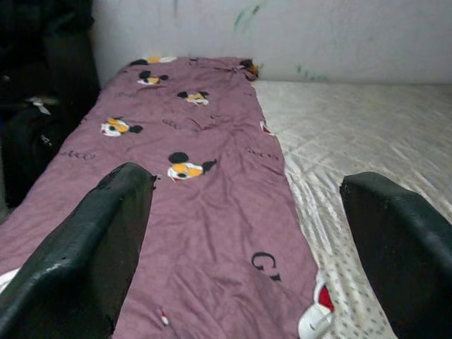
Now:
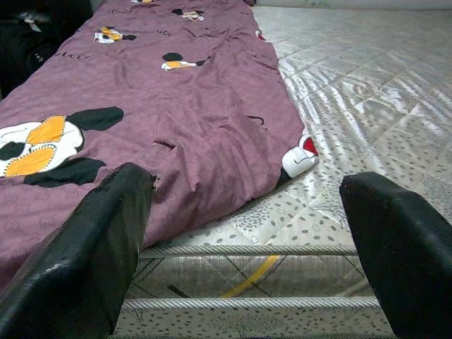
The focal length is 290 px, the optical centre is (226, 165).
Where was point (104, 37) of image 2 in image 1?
[110, 128]
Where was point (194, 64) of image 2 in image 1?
[200, 168]
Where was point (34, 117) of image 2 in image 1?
hidden
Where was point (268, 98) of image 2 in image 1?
[277, 225]
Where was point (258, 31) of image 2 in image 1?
[262, 122]
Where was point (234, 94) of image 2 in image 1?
[243, 221]
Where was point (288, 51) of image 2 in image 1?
[293, 144]
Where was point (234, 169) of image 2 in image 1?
out of view
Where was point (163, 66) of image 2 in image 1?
[169, 172]
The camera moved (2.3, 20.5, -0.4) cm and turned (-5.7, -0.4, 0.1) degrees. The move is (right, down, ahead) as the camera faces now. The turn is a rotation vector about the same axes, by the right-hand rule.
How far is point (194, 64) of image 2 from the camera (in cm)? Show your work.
Match in image 1: (200, 168)
Lens distortion: small
Without the rotation = (200, 168) rotated by (5.7, 0.4, -0.1) degrees = (202, 139)
Disparity in y = 139 - 64 = 75 px
Pixels from centre = 139 - 165 = -26 px
Depth = (focal length * move down - pixels from centre * move ahead) / disparity = (290 * 20.5 - (-26) * (-0.4)) / 75 = (5945 - 10.4) / 75 = 5934.6 / 75 = 79.1 cm
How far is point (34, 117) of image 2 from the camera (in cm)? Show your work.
Match in image 1: hidden, so can't triangulate
Depth ~ 55.0 cm
